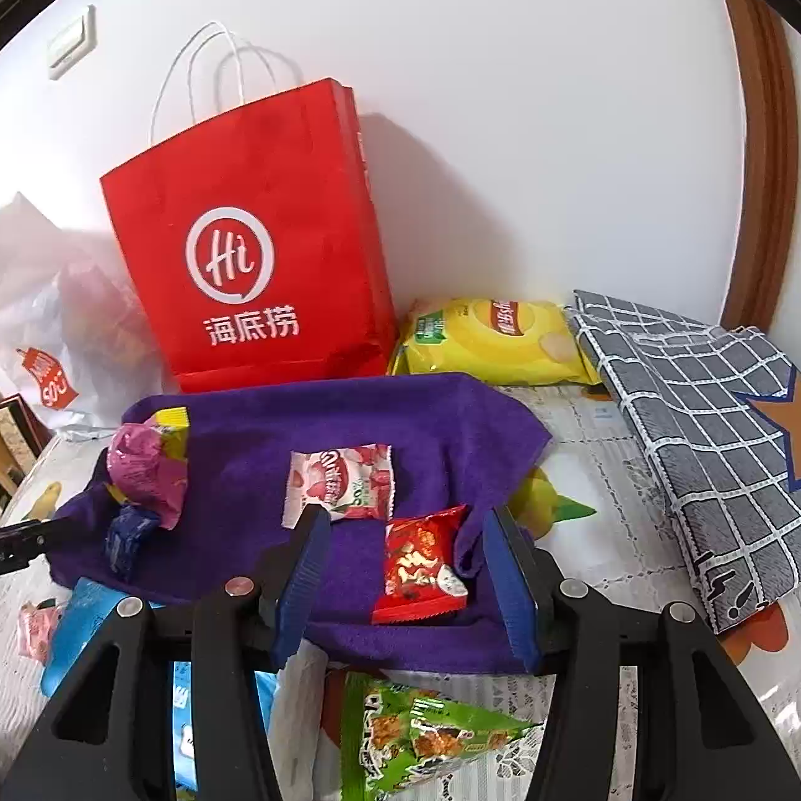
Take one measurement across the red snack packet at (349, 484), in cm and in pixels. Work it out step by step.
Actual span ≈ 7.3 cm
Edges: (286, 490), (393, 480)
Apparent span = sqrt((393 - 286)^2 + (490 - 480)^2) = 107 px
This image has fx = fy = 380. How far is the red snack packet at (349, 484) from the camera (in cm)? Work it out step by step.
Depth = focal length * actual span / apparent span = 380 * 7.3 / 107 = 25.9 cm
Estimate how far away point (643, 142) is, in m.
0.26
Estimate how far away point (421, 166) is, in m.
0.31
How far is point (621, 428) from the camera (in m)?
0.28
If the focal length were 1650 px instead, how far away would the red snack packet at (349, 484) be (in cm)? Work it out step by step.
Depth = focal length * actual span / apparent span = 1650 * 7.3 / 107 = 112.6 cm
